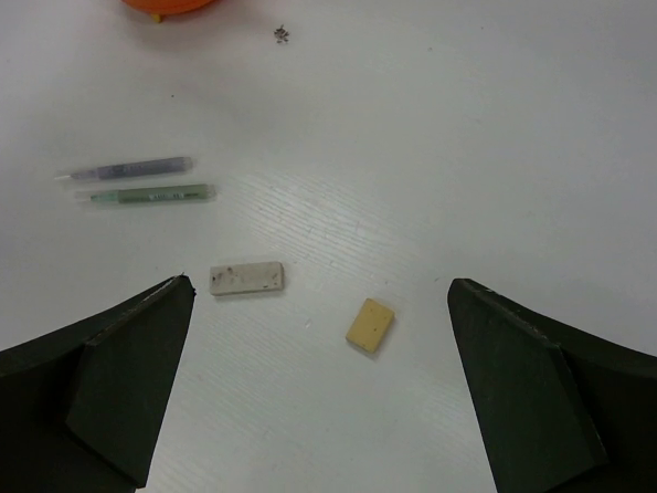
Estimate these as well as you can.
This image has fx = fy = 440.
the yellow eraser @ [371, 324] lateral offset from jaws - 4 centimeters to the right
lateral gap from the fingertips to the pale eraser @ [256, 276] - 5 centimeters to the left
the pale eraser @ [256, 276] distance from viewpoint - 32 centimeters
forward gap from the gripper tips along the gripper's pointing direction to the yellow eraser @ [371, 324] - 6 centimeters
